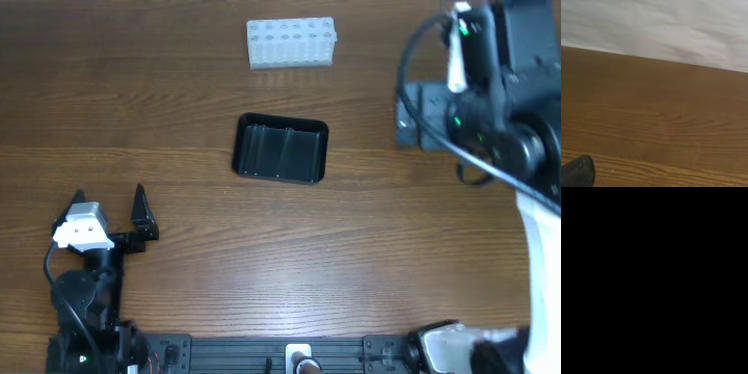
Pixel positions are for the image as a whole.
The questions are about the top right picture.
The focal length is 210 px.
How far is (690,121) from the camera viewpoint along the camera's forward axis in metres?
0.390

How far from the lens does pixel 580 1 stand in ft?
1.987

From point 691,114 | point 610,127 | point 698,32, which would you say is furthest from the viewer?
point 698,32

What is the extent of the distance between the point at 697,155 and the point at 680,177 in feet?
0.162

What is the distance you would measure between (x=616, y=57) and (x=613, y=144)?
34.7cm

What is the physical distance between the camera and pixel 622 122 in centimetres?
38.9

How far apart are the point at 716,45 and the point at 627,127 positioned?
0.350m

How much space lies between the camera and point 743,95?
18.61 inches

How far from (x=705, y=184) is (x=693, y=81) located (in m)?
0.295

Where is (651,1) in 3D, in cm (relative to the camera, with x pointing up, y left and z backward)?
(24.3, 0.5, -55.3)

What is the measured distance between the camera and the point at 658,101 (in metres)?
0.444

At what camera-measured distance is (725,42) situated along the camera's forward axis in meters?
0.557

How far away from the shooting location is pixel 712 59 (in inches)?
23.36

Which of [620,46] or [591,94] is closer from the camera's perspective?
[591,94]

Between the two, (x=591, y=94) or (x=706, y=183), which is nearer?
(x=706, y=183)

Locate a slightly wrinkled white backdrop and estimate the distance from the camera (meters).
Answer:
(686, 14), 0.547 meters

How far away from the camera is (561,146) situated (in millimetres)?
342

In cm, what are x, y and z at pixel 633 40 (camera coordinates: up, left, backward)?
(15.3, 5.8, -62.5)
